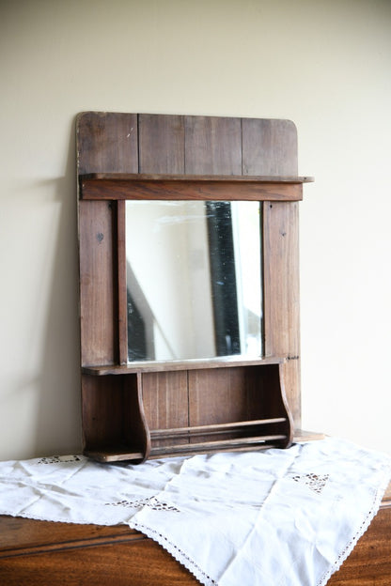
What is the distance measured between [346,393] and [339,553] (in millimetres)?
740

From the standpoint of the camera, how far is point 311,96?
1992 mm

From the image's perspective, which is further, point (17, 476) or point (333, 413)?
point (333, 413)

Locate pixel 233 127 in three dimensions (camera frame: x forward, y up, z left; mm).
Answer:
(1901, 459, -105)

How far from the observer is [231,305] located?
1.89 metres

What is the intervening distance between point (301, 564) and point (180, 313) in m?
0.74

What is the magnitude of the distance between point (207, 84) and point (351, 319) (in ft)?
2.61

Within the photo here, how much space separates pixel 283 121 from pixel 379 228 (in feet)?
1.43

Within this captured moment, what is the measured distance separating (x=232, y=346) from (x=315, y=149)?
623mm

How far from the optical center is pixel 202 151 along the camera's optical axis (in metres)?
1.87

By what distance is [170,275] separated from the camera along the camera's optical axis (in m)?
1.83

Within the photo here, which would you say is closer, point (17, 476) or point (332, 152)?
point (17, 476)

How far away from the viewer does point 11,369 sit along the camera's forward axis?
1.78 meters

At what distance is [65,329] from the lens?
5.93ft

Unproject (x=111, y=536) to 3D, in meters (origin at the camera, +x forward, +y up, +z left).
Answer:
(1.29, -0.46, 0.16)

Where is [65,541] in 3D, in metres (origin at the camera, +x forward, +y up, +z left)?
(1.27, -0.46, 0.24)

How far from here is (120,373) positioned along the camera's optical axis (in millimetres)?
1687

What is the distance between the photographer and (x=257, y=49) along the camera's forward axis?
195cm

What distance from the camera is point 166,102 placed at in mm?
1866

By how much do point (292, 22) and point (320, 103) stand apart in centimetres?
25
